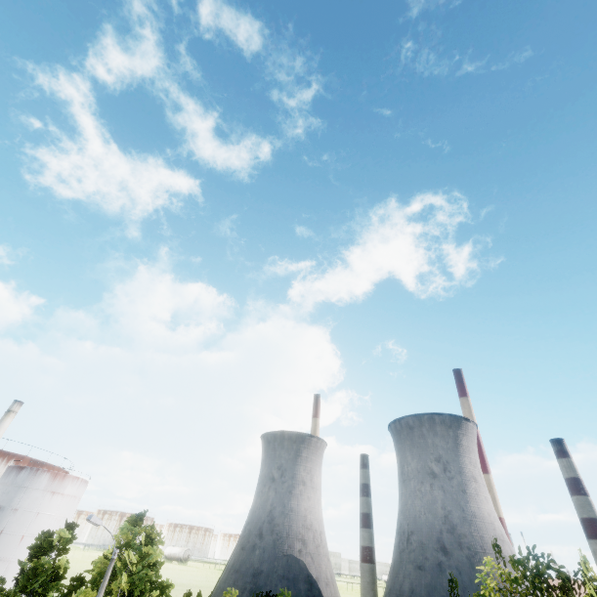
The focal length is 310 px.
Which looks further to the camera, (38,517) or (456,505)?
(456,505)

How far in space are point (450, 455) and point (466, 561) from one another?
68.9ft

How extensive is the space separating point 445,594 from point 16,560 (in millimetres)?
73445

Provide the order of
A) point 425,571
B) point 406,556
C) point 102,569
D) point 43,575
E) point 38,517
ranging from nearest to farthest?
point 102,569
point 43,575
point 38,517
point 425,571
point 406,556

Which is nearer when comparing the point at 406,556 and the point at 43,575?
the point at 43,575

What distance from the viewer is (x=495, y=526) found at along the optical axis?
70.6 m

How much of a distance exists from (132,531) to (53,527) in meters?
43.9

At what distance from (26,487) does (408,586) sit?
244ft

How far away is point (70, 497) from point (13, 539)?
26.3ft

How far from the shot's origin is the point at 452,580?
14274 millimetres

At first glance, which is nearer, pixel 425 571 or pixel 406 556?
pixel 425 571

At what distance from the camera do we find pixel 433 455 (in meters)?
80.2

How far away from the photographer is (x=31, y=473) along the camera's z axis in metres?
51.6

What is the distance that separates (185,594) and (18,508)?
4858 cm

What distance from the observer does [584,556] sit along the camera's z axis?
1110 cm

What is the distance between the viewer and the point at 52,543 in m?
28.7

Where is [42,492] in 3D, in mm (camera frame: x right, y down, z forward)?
(-41270, 31594, 50890)

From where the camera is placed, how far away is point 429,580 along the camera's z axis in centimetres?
6363

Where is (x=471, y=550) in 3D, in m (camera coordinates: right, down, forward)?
(35.85, 52.42, 65.12)

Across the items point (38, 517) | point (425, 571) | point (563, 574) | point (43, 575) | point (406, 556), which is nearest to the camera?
point (563, 574)

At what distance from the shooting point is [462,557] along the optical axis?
64.5 meters

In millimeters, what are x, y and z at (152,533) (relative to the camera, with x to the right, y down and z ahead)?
(-10693, 17429, 23216)

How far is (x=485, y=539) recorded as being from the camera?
66.9 meters
